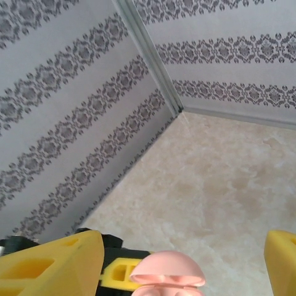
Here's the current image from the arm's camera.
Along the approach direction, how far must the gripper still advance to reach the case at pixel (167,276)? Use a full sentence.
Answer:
Along the tool axis, the case at pixel (167,276) sits beyond the tool tip by 1.3 inches.
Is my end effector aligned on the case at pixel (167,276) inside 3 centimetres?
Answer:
no
